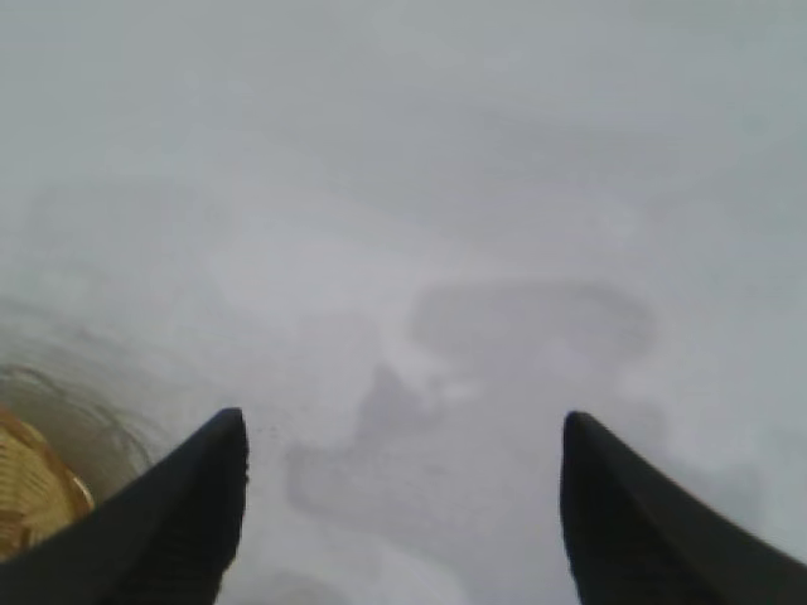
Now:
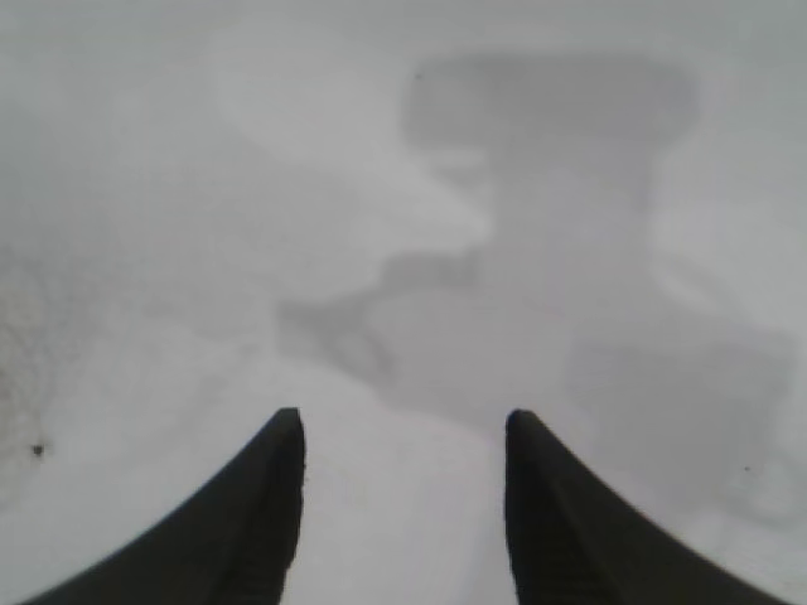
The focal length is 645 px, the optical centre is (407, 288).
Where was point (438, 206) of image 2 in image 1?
[620, 306]
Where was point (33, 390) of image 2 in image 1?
hidden
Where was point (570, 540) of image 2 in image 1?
on the gripper
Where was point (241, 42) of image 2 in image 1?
[428, 176]
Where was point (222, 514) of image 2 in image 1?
on the gripper
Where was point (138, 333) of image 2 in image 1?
[317, 445]
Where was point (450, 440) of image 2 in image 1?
hidden
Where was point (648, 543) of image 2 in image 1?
on the gripper
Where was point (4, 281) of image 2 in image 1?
[183, 399]
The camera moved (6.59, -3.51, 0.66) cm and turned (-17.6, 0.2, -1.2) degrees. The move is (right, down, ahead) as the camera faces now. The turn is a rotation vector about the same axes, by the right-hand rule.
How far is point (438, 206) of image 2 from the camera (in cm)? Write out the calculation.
In image 1: (620, 306)
Lens distortion: small
Corrected for the turn = (620, 306) rotated by (17.6, -0.2, 1.2) degrees = (627, 108)
Disparity in x = 627 - 438 = 189 px
Pixels from centre = 627 - 407 = 220 px
Depth = (focal length * move right - pixels from centre * move ahead) / disparity = (645 * 6.59 - 220 * 0.66) / 189 = (4250.55 - 145.2) / 189 = 4105.35 / 189 = 21.7 cm
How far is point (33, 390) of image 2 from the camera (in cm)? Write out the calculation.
In image 1: hidden, so can't triangulate
Estimated depth ~ 25.7 cm
